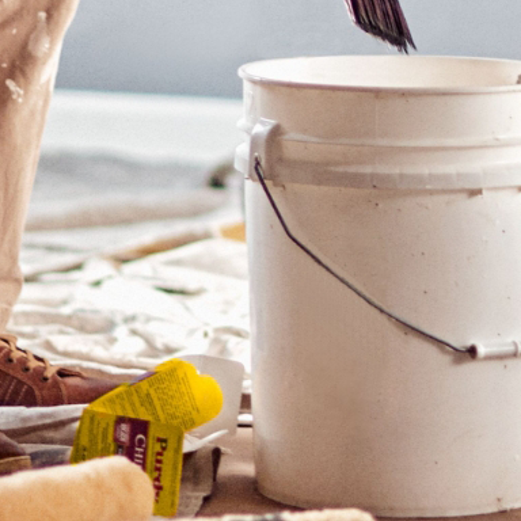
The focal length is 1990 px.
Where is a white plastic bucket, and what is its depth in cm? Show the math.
Position in the image: (419, 255)
Endpoints: (403, 56), (403, 516)
Span in pixels = 516 − 56 = 460 px
Actual span ≈ 37.4 cm
Distance = focal length × actual span / span in pixels = 1990 × 37.4 / 460 = 161.8 cm
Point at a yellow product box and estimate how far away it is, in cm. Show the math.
Position in the image: (151, 425)
Endpoints: (72, 461), (210, 377)
Span in pixels = √((210 − 72)² + (461 − 377)²) = 162 px
Actual span ≈ 13.6 cm
Distance = focal length × actual span / span in pixels = 1990 × 13.6 / 162 = 167.1 cm
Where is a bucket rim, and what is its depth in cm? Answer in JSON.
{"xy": [409, 90], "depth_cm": 156.9}
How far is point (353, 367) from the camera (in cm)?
161.6
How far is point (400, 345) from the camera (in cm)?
160.6
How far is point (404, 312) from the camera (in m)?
1.60
